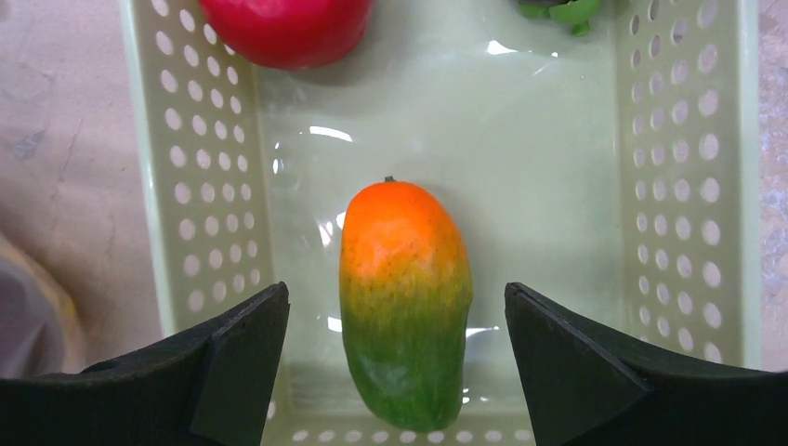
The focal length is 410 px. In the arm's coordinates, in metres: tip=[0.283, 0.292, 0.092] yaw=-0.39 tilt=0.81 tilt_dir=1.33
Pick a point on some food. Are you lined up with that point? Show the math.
Food: at (406, 283)
Where the gripper would land if lowered straight down: (403, 290)
Offset right in the picture ≈ 0.001 m
Offset up in the picture ≈ 0.003 m
Picture right, in the arm's axes = (cos(yaw), sin(yaw)) = (cos(-0.39), sin(-0.39)) = (0.925, -0.380)
Picture up, in the arm's axes = (-sin(yaw), cos(yaw)) = (0.380, 0.925)
Move = offset right * picture right + offset up * picture up = 0.001 * (0.925, -0.380) + 0.003 * (0.380, 0.925) = (0.002, 0.002) m
Target = tip + move = (0.283, 0.292) + (0.002, 0.002) = (0.285, 0.294) m
Distance to move = sqrt(0.002^2 + 0.002^2) = 0.003 m
Lined up (within 0.02 m)? 0.003 < 0.02, so yes
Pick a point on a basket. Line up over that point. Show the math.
Basket: at (575, 139)
Where the gripper would land if lowered straight down: (403, 290)
Offset right in the picture ≈ 0.082 m
Offset up in the picture ≈ 0.071 m
Picture right, in the arm's axes = (cos(yaw), sin(yaw)) = (cos(-0.39), sin(-0.39)) = (0.925, -0.380)
Picture up, in the arm's axes = (-sin(yaw), cos(yaw)) = (0.380, 0.925)
Move = offset right * picture right + offset up * picture up = 0.082 * (0.925, -0.380) + 0.071 * (0.380, 0.925) = (0.103, 0.035) m
Target = tip + move = (0.283, 0.292) + (0.103, 0.035) = (0.386, 0.327) m
Distance to move = sqrt(0.103^2 + 0.035^2) = 0.109 m
Lined up before moving (within 0.02 m)? 0.109 >= 0.02, so no
